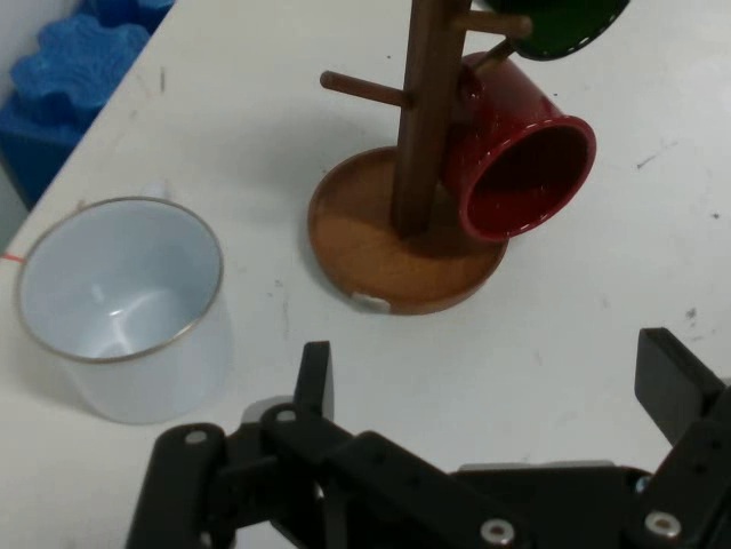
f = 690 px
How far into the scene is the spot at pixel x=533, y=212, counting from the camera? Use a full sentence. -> In this image, the depth of the spot at pixel x=533, y=212 is roughly 47.5 cm.
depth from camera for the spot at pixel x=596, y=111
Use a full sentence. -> Looking through the camera, the spot at pixel x=596, y=111 is about 60.5 cm away.
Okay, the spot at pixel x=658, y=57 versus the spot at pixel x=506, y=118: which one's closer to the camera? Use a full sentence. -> Depth-wise, of the spot at pixel x=658, y=57 and the spot at pixel x=506, y=118, the nearer is the spot at pixel x=506, y=118.
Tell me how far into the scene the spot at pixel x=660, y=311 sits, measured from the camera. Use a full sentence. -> Measured from the camera, the spot at pixel x=660, y=311 is 49.6 cm away.
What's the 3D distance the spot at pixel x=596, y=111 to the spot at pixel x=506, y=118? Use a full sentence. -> The distance from the spot at pixel x=596, y=111 to the spot at pixel x=506, y=118 is 23.8 cm.
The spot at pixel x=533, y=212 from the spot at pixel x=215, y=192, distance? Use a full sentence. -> The distance from the spot at pixel x=533, y=212 to the spot at pixel x=215, y=192 is 23.9 cm.
